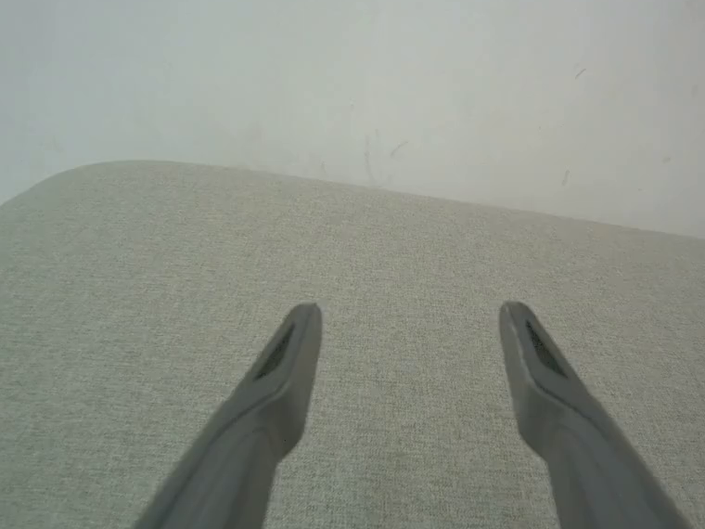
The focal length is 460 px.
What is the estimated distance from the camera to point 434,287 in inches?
11.89

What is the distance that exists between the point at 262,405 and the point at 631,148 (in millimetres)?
615

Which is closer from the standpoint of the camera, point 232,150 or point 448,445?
point 448,445

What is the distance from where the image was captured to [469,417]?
21.8cm

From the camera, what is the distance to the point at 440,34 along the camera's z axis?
1.624ft

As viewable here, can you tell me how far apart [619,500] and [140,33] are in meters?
0.635

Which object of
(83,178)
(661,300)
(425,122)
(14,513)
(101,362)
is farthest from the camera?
(425,122)

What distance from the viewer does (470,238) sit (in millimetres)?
364

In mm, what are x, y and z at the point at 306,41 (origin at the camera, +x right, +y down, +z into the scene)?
(-52, -253, 523)

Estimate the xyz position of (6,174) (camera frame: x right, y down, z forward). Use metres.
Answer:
(-0.466, -0.123, 0.684)

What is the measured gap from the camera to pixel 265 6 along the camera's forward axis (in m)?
0.510

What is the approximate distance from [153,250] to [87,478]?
0.537 feet

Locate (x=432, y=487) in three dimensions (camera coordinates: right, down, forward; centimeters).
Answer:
(3.4, 9.4, 19.3)

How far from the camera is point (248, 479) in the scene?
70 mm

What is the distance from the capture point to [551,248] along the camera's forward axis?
35.8 cm

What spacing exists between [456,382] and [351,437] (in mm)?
61

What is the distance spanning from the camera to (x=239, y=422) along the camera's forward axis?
75 millimetres

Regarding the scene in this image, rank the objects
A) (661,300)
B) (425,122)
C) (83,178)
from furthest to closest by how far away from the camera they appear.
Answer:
1. (425,122)
2. (83,178)
3. (661,300)

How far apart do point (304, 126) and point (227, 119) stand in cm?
9.5

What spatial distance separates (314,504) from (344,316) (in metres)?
0.109

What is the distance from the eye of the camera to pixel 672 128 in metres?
0.514

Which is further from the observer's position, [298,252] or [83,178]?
[83,178]
